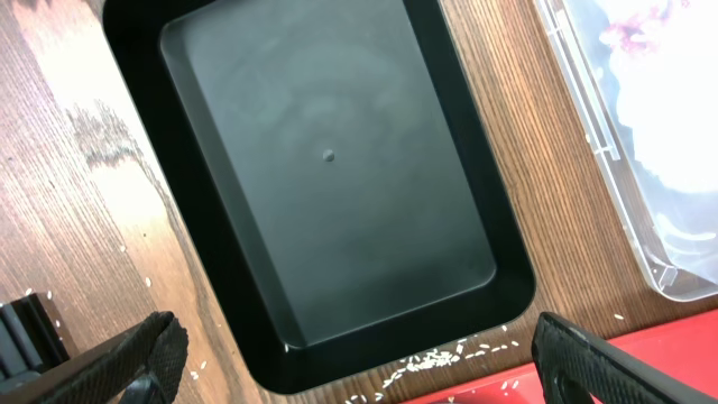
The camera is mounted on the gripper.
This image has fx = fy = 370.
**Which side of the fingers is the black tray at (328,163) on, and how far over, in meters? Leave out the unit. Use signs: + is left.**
+0.021

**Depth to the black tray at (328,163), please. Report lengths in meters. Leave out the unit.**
0.254

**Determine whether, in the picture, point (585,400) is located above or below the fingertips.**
below

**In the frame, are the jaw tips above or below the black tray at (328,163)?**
below

